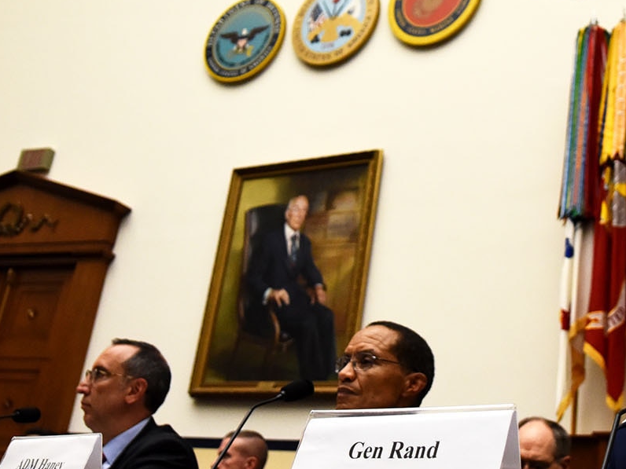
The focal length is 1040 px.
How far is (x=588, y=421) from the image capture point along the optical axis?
445 centimetres

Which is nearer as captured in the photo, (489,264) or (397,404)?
(397,404)

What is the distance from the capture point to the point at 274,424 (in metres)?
5.42

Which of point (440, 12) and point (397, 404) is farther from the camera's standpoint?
point (440, 12)

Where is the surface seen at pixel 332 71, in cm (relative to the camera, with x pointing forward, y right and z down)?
(601, 11, -95)

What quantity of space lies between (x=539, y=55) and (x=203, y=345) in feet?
7.80

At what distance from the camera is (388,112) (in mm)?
5682

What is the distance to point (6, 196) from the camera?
7.05 meters

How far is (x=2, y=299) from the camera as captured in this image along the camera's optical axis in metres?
6.80

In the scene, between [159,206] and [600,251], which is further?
[159,206]

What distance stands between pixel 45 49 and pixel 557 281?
4330 mm

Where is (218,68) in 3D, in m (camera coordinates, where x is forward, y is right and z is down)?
(6.47, -0.58, -1.03)

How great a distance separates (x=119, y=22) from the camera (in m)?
7.19

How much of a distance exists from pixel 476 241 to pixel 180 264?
187cm

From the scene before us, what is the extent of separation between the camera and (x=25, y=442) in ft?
8.39

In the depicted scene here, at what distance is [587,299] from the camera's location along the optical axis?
178 inches

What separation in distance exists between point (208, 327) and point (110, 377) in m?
2.40

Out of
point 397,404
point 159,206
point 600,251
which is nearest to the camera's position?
point 397,404

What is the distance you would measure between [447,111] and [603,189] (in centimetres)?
116

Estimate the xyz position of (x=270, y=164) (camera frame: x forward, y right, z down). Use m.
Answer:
(5.94, -0.24, -0.40)

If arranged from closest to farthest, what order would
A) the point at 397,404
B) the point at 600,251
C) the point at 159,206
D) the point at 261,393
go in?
the point at 397,404 < the point at 600,251 < the point at 261,393 < the point at 159,206

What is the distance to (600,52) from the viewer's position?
4811mm

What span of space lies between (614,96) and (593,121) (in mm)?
154
